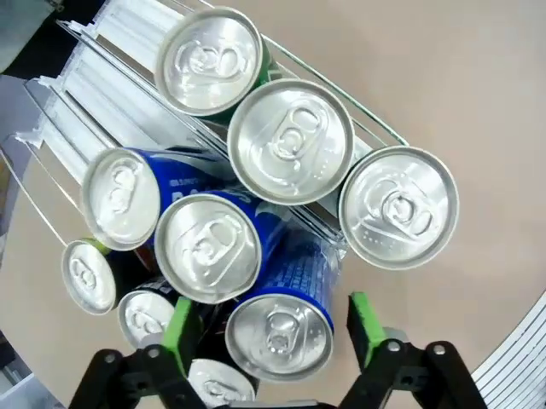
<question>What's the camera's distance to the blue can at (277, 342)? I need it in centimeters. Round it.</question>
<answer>I'd say 14 cm.</answer>
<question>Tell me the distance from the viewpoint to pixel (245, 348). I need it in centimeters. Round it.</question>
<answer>Somewhere near 14 cm.</answer>
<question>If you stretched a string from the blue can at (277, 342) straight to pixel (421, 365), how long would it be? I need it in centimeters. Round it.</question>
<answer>Approximately 7 cm.</answer>
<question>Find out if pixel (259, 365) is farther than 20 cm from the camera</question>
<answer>No.</answer>
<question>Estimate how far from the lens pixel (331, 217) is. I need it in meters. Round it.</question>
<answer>Approximately 0.26 m.</answer>
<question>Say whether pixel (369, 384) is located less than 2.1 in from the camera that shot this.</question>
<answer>No.</answer>
